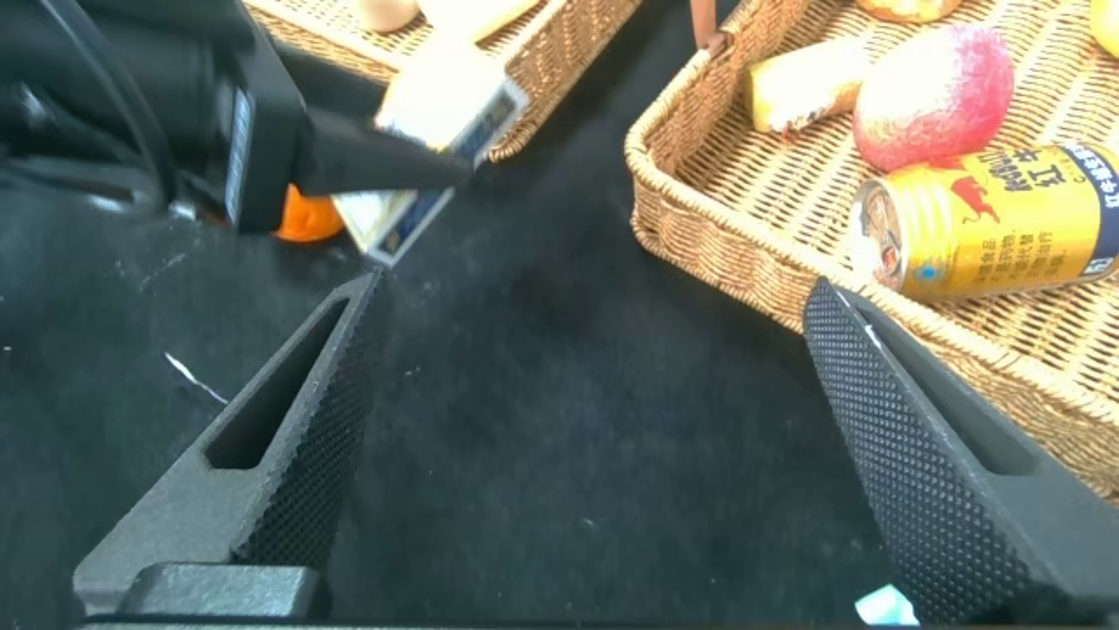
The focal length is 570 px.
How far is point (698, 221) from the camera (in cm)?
27.8
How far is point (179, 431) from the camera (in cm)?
33.7
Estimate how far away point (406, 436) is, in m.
0.31
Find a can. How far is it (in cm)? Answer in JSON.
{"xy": [992, 221], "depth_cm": 23.5}
